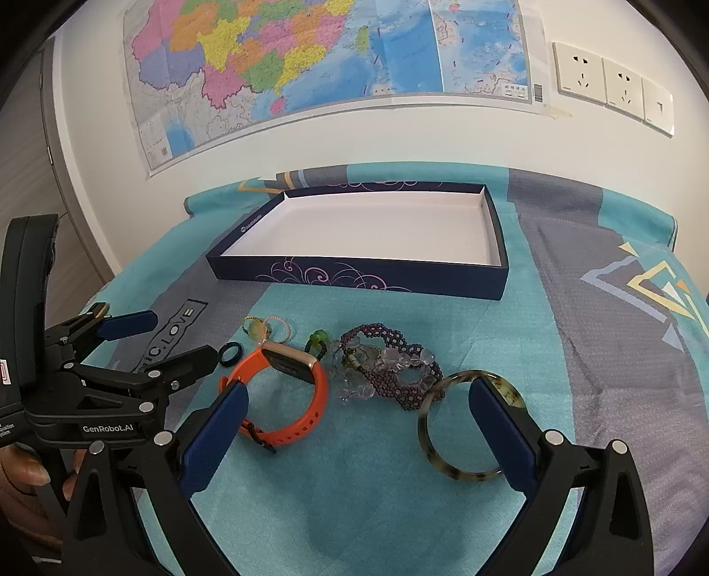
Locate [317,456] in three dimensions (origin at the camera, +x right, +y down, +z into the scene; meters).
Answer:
(-0.021, 0.082, 0.130)

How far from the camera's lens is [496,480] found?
101 millimetres

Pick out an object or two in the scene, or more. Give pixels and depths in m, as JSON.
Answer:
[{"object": "navy tray", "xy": [359, 278], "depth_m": 0.221}, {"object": "orange watch", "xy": [293, 399], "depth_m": 0.160}]

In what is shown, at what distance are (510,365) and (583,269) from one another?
0.156 m

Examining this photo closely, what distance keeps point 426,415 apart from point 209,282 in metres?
0.272

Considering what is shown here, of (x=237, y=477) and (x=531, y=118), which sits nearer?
(x=237, y=477)

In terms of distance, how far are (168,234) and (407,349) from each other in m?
0.581

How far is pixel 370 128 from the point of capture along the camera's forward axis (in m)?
0.360

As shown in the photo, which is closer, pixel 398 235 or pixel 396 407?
pixel 396 407

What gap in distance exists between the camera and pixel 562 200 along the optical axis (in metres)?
0.302

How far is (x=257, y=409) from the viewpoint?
0.157 m

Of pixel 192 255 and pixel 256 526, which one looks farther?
pixel 192 255

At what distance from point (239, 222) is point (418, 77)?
1.187 feet

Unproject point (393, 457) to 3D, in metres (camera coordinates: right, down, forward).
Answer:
(0.019, 0.078, 0.123)

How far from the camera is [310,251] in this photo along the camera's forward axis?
0.940ft

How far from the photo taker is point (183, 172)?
0.517m

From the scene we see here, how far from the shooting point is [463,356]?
162 mm

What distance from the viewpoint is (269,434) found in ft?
0.417
